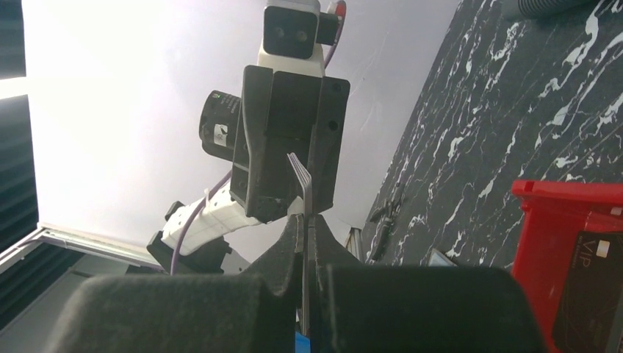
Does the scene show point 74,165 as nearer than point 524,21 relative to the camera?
No

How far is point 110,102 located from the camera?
0.81 meters

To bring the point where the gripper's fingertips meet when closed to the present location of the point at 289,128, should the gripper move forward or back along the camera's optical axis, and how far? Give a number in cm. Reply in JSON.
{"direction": "forward", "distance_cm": 8.7}

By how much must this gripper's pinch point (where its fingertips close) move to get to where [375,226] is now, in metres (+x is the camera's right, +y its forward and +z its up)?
(0.153, 0.614, -0.094)

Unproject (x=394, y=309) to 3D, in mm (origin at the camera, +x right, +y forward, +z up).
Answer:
(8, 31, -13)

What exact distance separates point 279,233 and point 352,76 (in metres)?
0.50

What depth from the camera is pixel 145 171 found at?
0.89m

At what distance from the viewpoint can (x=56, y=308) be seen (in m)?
2.79

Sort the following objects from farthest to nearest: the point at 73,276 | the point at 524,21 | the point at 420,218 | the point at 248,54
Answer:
the point at 73,276
the point at 248,54
the point at 420,218
the point at 524,21

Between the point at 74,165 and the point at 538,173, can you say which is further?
the point at 74,165

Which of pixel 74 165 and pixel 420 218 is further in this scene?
pixel 74 165

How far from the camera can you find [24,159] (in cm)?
244.2

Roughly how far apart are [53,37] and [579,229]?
1.04 meters

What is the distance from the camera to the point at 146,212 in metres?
0.94

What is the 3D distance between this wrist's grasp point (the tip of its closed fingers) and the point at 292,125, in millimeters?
106

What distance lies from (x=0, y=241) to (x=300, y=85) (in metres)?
3.27

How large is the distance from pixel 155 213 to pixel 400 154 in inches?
28.35

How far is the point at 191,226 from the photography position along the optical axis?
0.46 metres

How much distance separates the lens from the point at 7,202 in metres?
2.40

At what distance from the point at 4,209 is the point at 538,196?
10.859 feet

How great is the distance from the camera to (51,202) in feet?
3.13

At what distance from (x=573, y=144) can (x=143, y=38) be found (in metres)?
0.84

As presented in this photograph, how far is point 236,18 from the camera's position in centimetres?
71.7

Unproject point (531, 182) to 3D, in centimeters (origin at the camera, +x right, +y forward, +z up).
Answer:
(14.4, 20.6, -0.2)

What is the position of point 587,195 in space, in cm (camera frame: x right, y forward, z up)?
(14.5, 16.5, -0.9)

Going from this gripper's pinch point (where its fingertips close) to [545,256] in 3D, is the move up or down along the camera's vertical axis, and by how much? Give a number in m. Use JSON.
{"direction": "down", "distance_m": 0.040}

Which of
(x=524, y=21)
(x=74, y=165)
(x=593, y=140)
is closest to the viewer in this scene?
(x=593, y=140)
